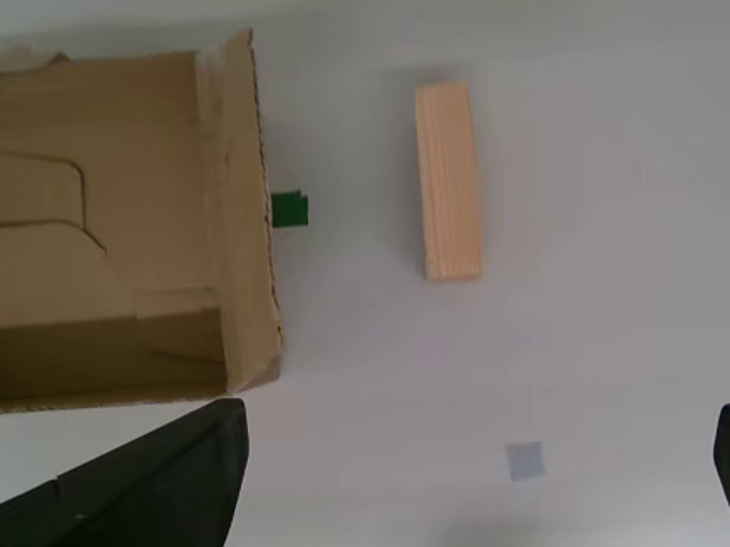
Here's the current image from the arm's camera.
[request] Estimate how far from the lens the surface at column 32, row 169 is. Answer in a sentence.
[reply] The surface at column 32, row 169 lies at roughly 50.6 cm from the camera.
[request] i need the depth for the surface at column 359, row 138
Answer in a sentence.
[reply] The distance between the camera and the surface at column 359, row 138 comes out to 48.3 cm.
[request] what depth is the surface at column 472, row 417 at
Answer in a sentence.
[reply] The distance between the camera and the surface at column 472, row 417 comes out to 45.8 cm.
